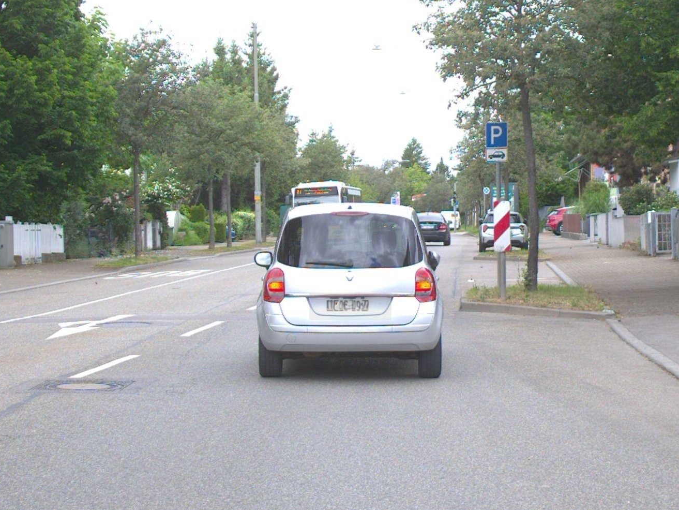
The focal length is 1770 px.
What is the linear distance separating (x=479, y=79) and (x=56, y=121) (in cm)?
2541

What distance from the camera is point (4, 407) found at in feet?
46.0

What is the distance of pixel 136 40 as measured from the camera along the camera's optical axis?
64.4 m

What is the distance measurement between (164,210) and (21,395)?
58.4m

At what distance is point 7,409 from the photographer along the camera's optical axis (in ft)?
45.2

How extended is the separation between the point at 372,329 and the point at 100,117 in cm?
3482

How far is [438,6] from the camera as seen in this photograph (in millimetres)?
27530

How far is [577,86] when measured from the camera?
87.6ft

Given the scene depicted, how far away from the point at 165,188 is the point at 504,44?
47.2 metres

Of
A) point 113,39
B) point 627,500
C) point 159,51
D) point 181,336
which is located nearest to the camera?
point 627,500

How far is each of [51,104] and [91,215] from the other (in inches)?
594

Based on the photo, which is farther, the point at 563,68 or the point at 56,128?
the point at 56,128

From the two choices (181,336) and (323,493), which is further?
(181,336)

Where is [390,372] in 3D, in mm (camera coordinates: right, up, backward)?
(483, -1106, -16870)

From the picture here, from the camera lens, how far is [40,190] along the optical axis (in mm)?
48286

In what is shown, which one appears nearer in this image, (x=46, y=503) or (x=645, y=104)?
(x=46, y=503)

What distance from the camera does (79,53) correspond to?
47.9m

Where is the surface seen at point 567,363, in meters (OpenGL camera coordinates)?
(2.29, -1.08, -17.83)

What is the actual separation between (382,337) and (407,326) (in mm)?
228

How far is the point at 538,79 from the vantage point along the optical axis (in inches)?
1046

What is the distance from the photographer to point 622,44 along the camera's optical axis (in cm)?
2709

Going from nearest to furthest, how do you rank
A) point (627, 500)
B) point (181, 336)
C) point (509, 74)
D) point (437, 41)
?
1. point (627, 500)
2. point (181, 336)
3. point (509, 74)
4. point (437, 41)

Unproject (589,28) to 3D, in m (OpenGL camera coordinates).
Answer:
(3.78, 3.40, -26.71)
